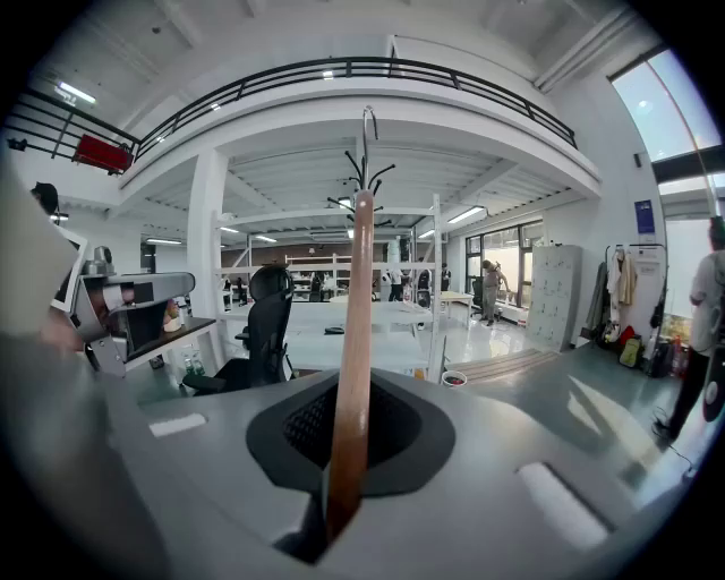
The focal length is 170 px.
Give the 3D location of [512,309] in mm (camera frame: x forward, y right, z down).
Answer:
(3349, 3658, 613)

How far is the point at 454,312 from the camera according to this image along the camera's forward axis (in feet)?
14.99

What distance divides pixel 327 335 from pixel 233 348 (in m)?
1.05

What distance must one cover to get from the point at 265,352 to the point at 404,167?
270.6 centimetres

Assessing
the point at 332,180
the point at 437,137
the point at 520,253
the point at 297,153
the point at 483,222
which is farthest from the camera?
the point at 483,222

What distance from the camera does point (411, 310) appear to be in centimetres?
149.8

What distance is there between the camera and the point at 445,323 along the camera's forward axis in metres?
3.93

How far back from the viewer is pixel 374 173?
2.38 meters

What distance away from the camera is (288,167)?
6.601 feet

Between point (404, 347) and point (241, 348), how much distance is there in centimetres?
167.7

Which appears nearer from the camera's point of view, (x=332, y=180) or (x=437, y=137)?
(x=437, y=137)

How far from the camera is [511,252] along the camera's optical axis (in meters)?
3.62

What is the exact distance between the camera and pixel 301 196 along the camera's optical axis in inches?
121.27

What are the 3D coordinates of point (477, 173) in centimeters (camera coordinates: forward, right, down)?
(207.0, 177.9, -170.7)

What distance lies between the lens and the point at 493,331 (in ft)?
10.22

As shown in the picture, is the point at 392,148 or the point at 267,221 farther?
the point at 392,148

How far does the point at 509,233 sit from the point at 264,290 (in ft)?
17.54
